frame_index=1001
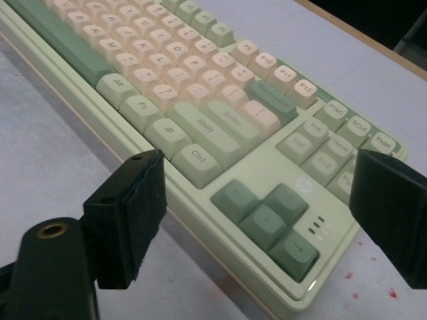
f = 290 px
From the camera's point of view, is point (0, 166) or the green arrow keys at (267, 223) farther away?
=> point (0, 166)
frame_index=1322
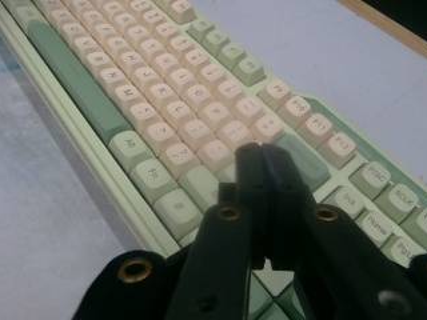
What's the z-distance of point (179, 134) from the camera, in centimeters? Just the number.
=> 17.9
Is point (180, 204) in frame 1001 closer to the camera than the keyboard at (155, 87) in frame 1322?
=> Yes
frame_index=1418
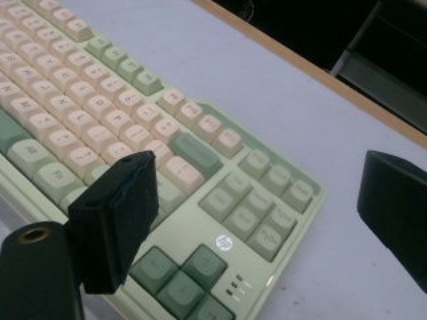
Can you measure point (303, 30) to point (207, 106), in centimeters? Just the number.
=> 161.3
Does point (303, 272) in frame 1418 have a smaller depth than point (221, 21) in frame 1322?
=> Yes
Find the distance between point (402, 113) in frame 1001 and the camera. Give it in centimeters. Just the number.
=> 29.1
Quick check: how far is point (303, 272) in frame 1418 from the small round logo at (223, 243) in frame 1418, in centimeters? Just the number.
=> 7.2
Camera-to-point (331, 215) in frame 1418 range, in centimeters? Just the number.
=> 24.7
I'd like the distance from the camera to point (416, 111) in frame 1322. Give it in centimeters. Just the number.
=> 26.8
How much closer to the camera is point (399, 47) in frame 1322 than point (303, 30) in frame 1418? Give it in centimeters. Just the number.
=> 127.2
